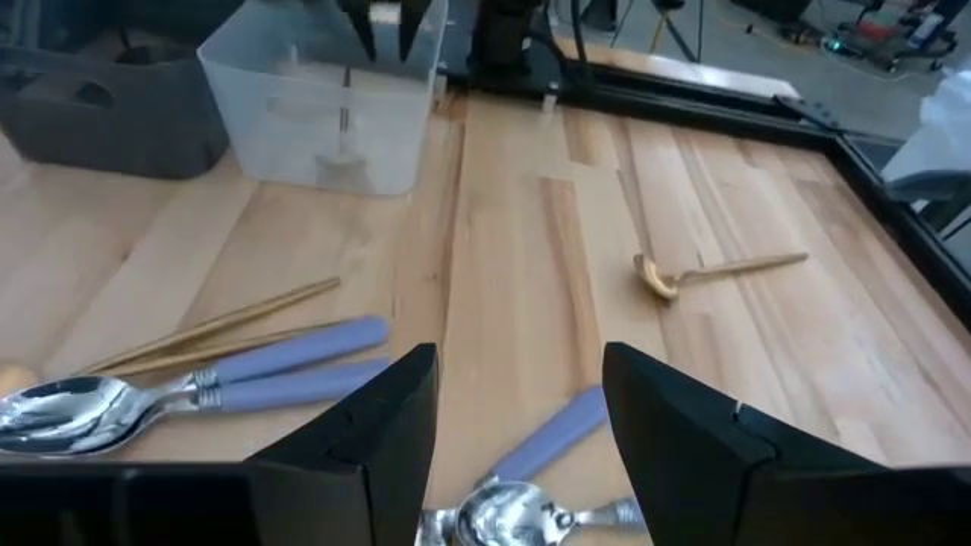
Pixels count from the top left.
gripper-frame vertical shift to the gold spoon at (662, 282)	6.3 centimetres down.
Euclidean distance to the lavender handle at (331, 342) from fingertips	17.3 centimetres.
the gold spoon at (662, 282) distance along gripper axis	20.7 centimetres.
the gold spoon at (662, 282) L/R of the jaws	Right.
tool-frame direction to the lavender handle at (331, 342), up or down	Down.
